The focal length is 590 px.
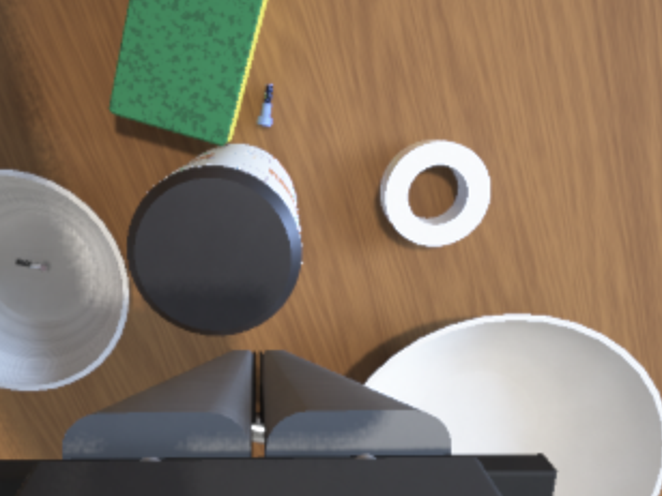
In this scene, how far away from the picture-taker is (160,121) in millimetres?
288

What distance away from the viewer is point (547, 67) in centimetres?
33.0

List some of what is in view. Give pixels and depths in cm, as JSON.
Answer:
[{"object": "bowl", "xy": [9, 299], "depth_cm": 33.1}, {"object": "bolt", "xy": [267, 106], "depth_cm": 31.6}, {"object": "can", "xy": [218, 241], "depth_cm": 21.3}, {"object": "sponge", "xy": [192, 26], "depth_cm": 28.0}]

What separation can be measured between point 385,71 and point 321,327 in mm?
147

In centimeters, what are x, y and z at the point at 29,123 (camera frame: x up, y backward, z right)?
(6.8, -31.4, -16.5)

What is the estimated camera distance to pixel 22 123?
313 mm

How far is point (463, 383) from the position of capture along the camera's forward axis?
0.366m

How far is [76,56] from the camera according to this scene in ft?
1.011

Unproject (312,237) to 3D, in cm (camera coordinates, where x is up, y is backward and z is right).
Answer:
(0.6, -34.1, -1.1)

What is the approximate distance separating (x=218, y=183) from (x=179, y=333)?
167 mm

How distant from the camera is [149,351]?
13.76 inches

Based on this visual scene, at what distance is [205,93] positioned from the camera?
28.7cm

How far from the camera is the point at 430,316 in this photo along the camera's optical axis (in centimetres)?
35.8
